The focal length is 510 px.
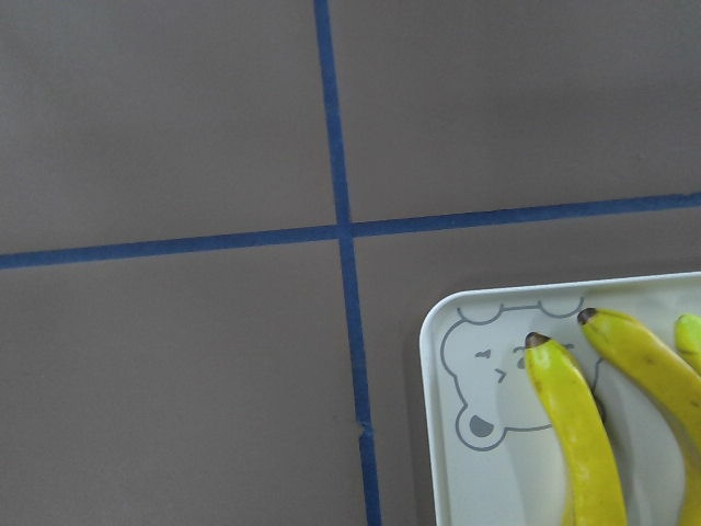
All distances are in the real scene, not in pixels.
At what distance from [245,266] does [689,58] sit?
1.101ft

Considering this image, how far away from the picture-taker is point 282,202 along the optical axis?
1.132 feet

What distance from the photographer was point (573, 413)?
315 millimetres

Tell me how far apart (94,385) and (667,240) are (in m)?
0.402

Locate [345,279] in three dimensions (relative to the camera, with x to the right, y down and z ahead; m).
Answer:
(-0.004, 0.010, 0.346)

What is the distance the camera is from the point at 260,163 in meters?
0.345

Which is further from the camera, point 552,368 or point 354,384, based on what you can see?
point 354,384

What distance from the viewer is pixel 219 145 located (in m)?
0.344

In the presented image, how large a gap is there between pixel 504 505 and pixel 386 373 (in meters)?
0.120

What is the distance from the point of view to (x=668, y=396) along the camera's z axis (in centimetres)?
31.6

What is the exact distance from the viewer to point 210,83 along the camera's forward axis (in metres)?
0.344

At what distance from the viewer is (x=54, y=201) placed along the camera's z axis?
0.344 metres

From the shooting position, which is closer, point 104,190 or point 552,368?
point 552,368

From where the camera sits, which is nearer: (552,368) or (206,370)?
(552,368)

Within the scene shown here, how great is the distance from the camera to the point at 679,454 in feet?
1.144

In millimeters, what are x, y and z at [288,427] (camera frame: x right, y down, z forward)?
(-42, 110, 345)

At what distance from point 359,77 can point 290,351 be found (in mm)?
191

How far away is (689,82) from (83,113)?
0.414 meters

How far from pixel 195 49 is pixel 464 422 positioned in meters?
0.311

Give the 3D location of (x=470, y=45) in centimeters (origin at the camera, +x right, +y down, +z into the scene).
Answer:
(8.1, -15.0, 34.6)

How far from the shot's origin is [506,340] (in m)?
0.345
